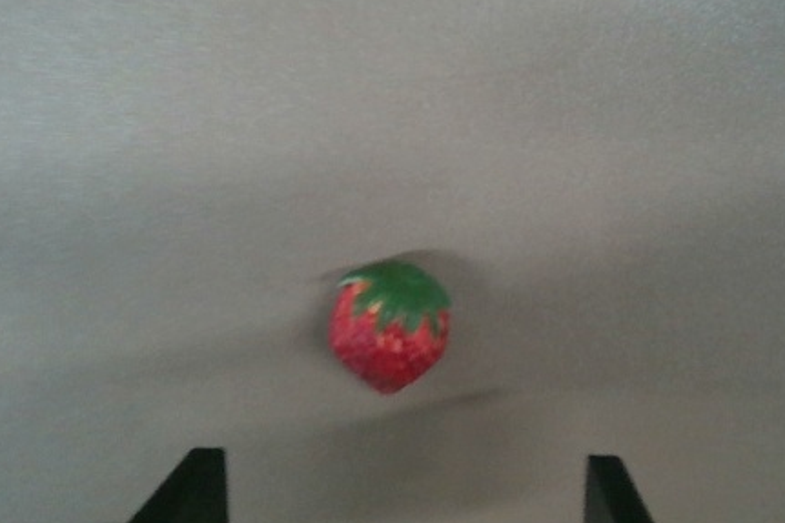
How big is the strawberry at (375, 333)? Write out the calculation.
Real size ~ 3.1 cm
Edges: (344, 364), (432, 277)
Apparent size = sqrt((432 - 344)**2 + (364 - 277)**2) = 124 px
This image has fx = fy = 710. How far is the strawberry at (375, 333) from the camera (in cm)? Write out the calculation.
Distance from the camera = focal length * real size / apparent size = 710 * 3.1 / 124 = 17.8 cm
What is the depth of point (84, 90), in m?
0.183
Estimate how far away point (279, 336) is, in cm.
19.8
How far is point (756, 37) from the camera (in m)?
0.178
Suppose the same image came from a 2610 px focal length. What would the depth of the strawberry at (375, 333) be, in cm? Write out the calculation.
Distance from the camera = focal length * real size / apparent size = 2610 * 3.1 / 124 = 65.2 cm
